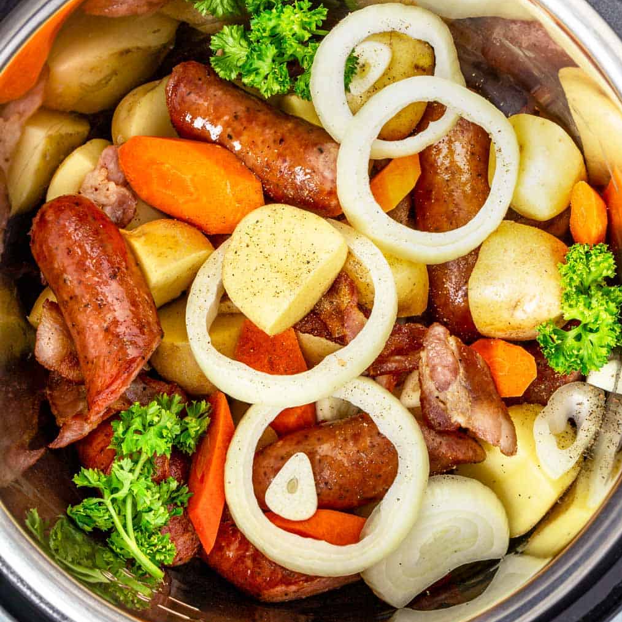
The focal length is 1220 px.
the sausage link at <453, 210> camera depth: 43.7 cm
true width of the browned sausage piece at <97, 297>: 3.0 cm
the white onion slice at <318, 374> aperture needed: 7.3 cm
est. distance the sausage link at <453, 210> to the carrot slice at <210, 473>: 12.7 cm
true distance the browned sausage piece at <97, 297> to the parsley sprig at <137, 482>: 6.4 cm
